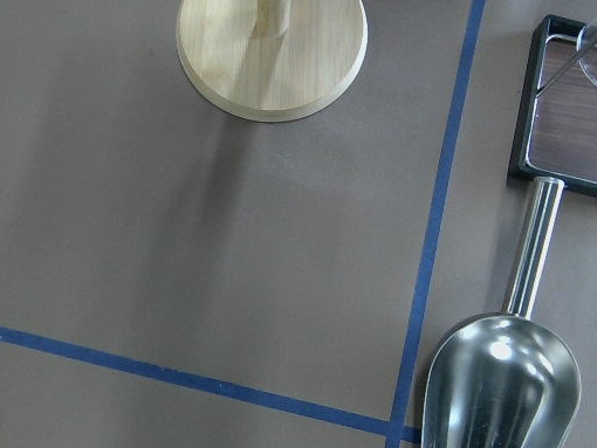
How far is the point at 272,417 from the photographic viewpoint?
37.6 cm

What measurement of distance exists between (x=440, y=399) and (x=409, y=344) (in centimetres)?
4.3

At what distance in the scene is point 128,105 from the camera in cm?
41.2

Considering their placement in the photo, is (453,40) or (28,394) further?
(453,40)

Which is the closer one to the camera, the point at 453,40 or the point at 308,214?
the point at 308,214

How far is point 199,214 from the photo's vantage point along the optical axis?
15.73 inches

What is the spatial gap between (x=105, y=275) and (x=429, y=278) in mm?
235

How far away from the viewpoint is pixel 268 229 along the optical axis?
1.314 ft

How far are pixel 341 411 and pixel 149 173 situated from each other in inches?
8.73

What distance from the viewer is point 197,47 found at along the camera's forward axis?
0.412 meters

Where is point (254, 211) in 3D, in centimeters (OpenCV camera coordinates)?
(-3.3, -1.0, 40.3)

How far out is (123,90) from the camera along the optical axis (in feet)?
1.359

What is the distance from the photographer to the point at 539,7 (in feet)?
1.473

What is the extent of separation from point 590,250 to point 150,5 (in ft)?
1.274

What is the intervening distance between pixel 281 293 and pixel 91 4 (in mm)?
276

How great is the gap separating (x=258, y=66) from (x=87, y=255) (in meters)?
0.191

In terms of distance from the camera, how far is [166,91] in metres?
0.416

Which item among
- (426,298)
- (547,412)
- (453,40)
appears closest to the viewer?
(547,412)

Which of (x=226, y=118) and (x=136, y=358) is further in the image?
(x=226, y=118)

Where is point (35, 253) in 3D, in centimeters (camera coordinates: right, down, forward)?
(-19.2, 2.1, 38.7)

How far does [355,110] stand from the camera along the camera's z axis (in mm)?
422

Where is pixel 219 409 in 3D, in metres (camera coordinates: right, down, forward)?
(-0.055, 0.130, 0.375)

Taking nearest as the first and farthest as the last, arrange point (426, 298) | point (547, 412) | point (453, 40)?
point (547, 412)
point (426, 298)
point (453, 40)
